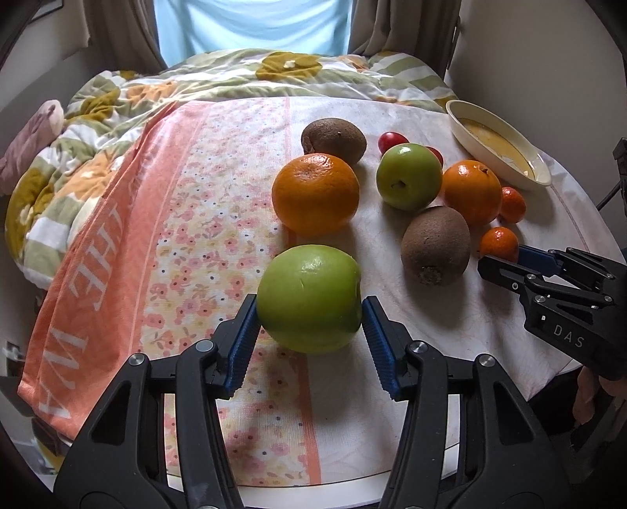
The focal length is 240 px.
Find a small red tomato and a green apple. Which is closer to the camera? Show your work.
Small red tomato: pixel (388, 140), depth ≈ 21.2 cm
Green apple: pixel (308, 292), depth ≈ 9.2 cm
Comparison: 9.2 < 21.2
Answer: green apple
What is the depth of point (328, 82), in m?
0.69
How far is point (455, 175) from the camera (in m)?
0.17
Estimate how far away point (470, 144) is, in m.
0.23
